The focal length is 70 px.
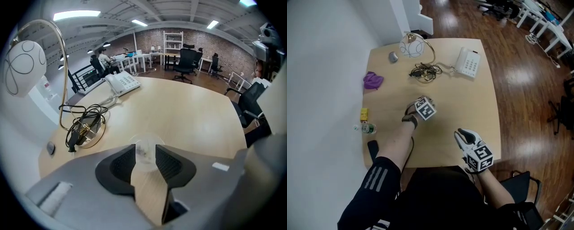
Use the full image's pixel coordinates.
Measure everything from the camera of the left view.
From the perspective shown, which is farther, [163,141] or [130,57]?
[130,57]

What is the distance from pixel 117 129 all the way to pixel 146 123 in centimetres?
10.4

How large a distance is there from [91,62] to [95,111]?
8.332 feet

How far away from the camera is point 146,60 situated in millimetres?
3575

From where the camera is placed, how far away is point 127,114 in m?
0.259

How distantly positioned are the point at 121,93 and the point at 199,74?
4027 millimetres

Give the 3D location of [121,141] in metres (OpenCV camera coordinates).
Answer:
(-0.068, 0.085, 0.191)

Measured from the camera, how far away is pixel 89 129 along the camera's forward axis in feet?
0.682

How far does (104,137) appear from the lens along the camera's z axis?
8.02 inches

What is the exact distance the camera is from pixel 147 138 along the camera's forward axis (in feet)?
0.630

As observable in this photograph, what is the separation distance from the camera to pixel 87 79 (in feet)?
7.184

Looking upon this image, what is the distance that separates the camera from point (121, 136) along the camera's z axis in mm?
201

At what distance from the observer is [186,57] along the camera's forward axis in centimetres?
148.9

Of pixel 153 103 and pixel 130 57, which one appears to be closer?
pixel 153 103

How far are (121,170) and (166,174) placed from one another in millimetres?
57

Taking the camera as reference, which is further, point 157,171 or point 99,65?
point 99,65

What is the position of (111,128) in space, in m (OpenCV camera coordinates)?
(-0.117, 0.056, 0.223)

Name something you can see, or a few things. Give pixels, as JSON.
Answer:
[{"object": "clear plastic cup", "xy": [146, 142]}]
